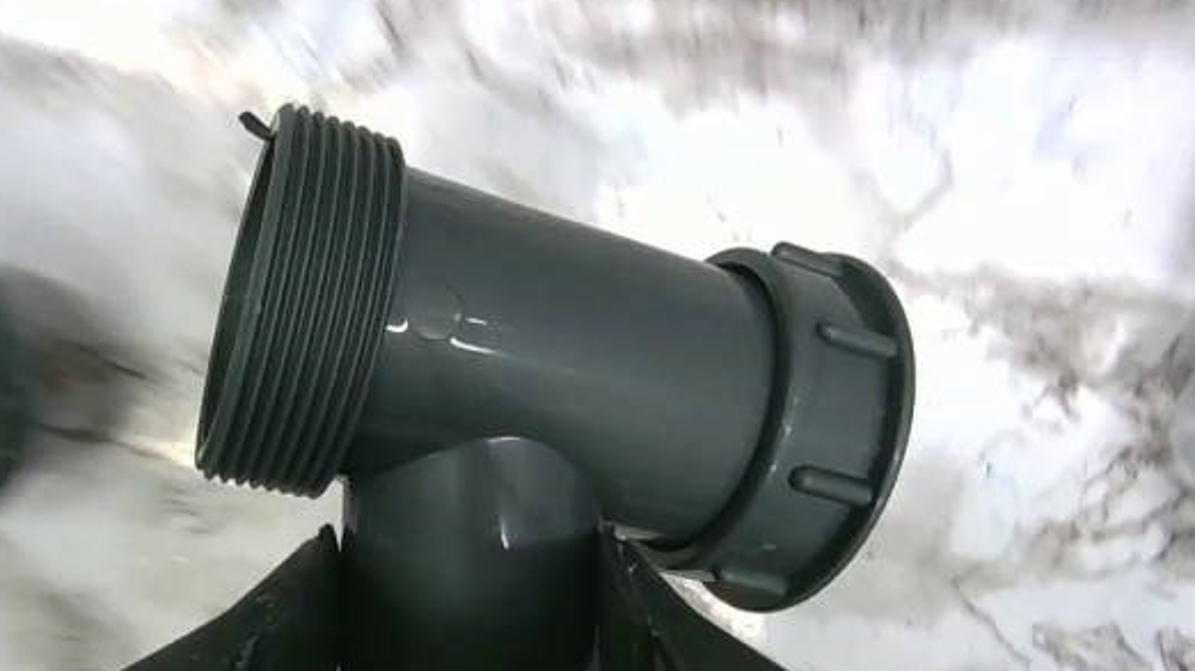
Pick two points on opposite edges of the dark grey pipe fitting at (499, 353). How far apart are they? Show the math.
Actual size ≈ 10.5 cm
Opposite edges: (228, 285), (901, 454)
Apparent size = sqrt((901 - 228)^2 + (454 - 285)^2) = 694 px
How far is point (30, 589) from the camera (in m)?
0.25
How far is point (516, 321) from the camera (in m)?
0.13
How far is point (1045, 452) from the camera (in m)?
0.27
